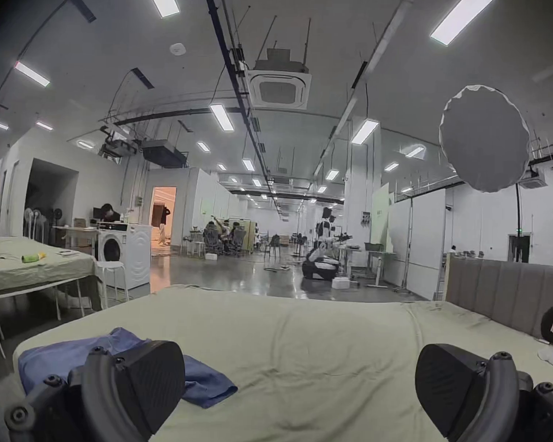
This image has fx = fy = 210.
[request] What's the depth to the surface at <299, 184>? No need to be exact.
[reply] Roughly 360 inches.
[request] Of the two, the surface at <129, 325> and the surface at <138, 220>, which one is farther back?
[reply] It's the surface at <138, 220>.
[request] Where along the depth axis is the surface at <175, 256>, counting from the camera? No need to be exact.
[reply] 238 inches from the camera.
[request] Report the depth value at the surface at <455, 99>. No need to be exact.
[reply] Estimated at 40 inches.
